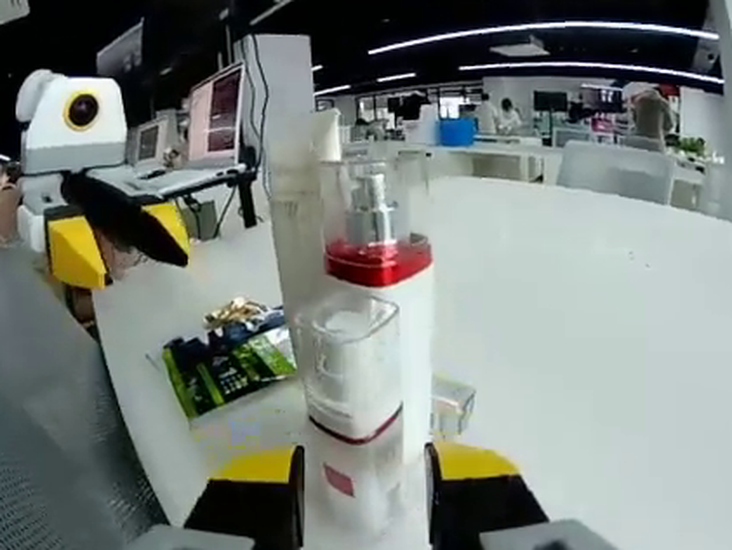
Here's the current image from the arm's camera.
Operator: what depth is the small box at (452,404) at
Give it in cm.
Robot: 19.5 cm
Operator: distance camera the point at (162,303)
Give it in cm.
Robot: 42.4 cm
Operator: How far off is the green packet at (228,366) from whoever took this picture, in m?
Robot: 0.281 m
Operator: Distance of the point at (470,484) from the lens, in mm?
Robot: 80 mm
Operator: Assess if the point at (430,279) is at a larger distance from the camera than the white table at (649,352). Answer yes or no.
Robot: No
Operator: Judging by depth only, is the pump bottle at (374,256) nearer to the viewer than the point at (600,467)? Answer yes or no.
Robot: Yes
